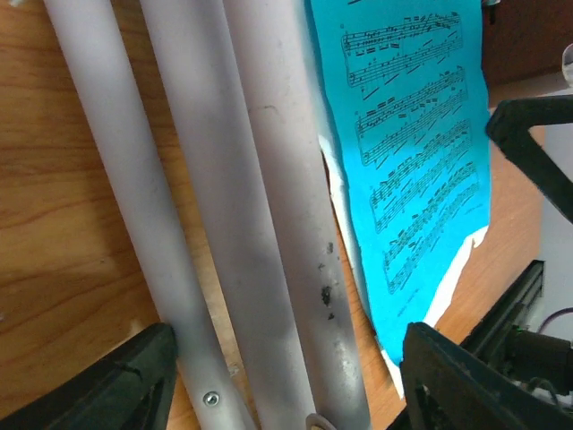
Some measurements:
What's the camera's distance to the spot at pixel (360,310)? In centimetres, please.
It's 19.6 cm away.
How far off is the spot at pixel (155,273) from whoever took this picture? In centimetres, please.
Around 9.1 cm.
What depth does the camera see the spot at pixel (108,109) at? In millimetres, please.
Depth: 81 mm.
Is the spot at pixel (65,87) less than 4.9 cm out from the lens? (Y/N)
N
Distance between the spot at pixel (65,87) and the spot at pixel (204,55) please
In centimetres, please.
Somewhere around 4.1 cm.
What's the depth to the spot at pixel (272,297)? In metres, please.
The depth is 0.088 m.
